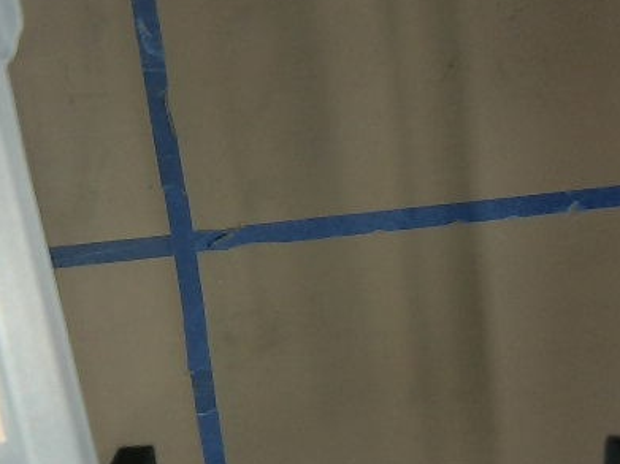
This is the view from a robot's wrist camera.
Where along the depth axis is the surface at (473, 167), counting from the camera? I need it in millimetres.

That's 321 mm.

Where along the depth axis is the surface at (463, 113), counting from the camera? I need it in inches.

About 12.3 in from the camera.

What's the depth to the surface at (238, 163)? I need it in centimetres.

Close to 31.7 cm.

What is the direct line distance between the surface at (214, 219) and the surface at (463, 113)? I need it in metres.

It's about 0.118 m.

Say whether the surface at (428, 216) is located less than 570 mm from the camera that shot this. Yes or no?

yes

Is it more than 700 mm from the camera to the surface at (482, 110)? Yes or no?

no

